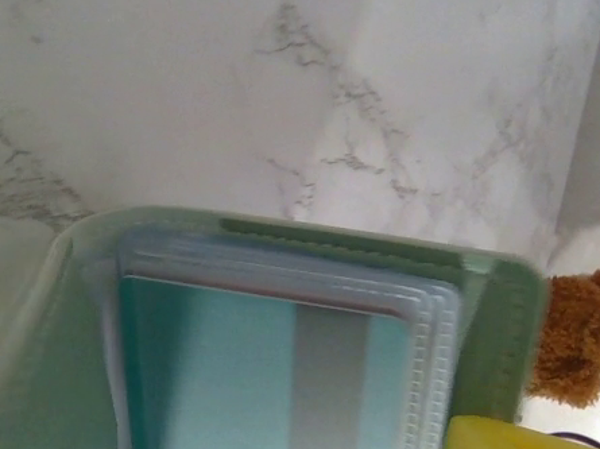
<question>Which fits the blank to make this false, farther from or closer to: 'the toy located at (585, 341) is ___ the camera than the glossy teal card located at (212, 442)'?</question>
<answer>closer to</answer>
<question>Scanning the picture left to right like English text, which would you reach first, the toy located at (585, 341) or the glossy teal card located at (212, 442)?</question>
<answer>the glossy teal card</answer>
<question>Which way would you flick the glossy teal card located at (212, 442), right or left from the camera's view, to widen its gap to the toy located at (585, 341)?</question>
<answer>left</answer>
